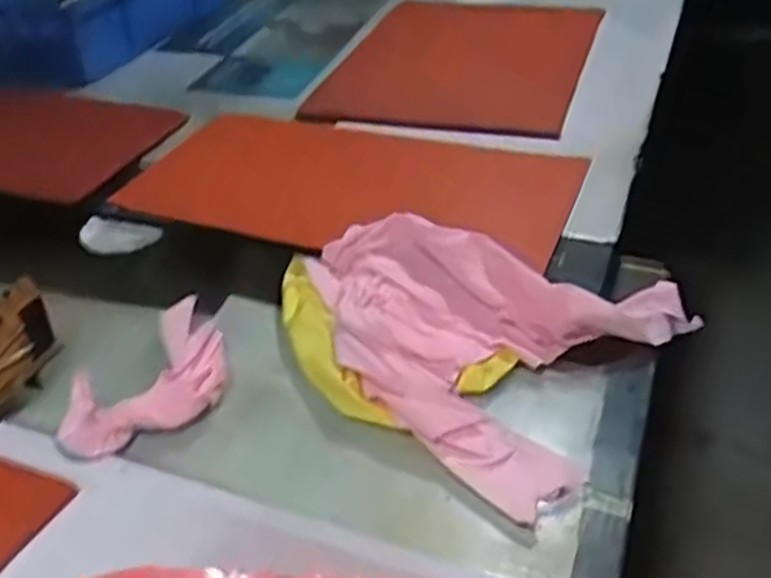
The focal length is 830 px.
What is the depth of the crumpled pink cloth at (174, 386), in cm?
58.0
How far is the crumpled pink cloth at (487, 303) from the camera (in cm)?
60.1
